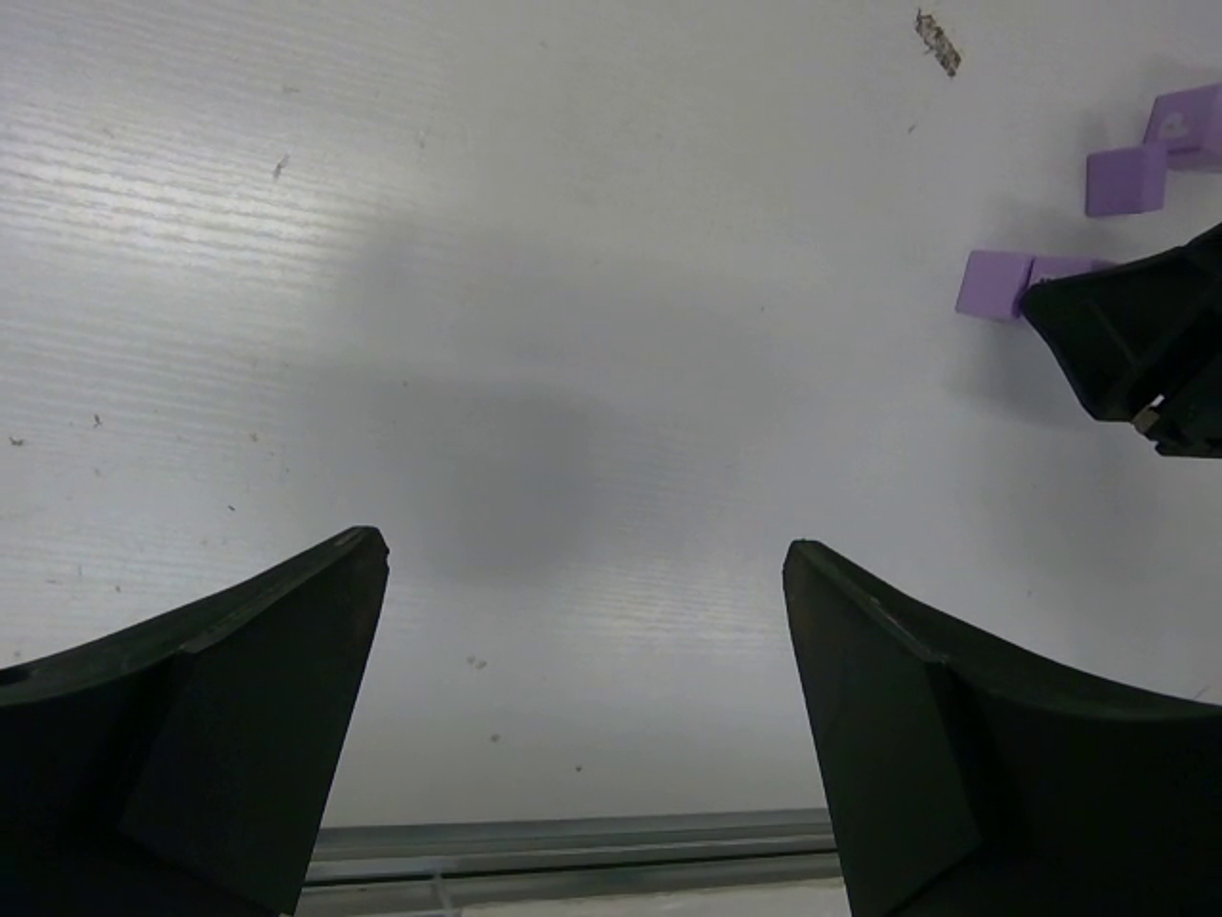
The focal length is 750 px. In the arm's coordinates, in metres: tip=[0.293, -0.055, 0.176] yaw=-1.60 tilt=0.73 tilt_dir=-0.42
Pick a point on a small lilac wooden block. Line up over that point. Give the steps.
Small lilac wooden block: at (1186, 119)
Where the gripper would land: (468, 421)
Offset right in the picture ~ 0.337 m
Offset up in the picture ~ 0.134 m
Picture right, in the arm's axes = (cos(yaw), sin(yaw)) = (cos(-1.60), sin(-1.60)) = (-0.029, -1.000)
Picture up, in the arm's axes = (-sin(yaw), cos(yaw)) = (1.000, -0.029)
Move = offset right * picture right + offset up * picture up = 0.337 * (-0.029, -1.000) + 0.134 * (1.000, -0.029) = (0.124, -0.341) m
New position = tip + move = (0.293, -0.055) + (0.124, -0.341) = (0.417, -0.396) m
Distance to move = sqrt(0.124**2 + (-0.341)**2) = 0.363 m
Already lined up (within 0.02 m)? 0.363 >= 0.02, so no
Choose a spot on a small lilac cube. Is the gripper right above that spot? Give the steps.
Small lilac cube: at (1127, 180)
Where the gripper would land: (468, 421)
Offset right in the picture ~ 0.304 m
Offset up in the picture ~ 0.105 m
Picture right, in the arm's axes = (cos(yaw), sin(yaw)) = (cos(-1.60), sin(-1.60)) = (-0.029, -1.000)
Picture up, in the arm's axes = (-sin(yaw), cos(yaw)) = (1.000, -0.029)
Move = offset right * picture right + offset up * picture up = 0.304 * (-0.029, -1.000) + 0.105 * (1.000, -0.029) = (0.096, -0.307) m
New position = tip + move = (0.293, -0.055) + (0.096, -0.307) = (0.389, -0.362) m
Distance to move = sqrt(0.096**2 + (-0.307)**2) = 0.322 m
Lined up (within 0.02 m)? 0.322 >= 0.02, so no
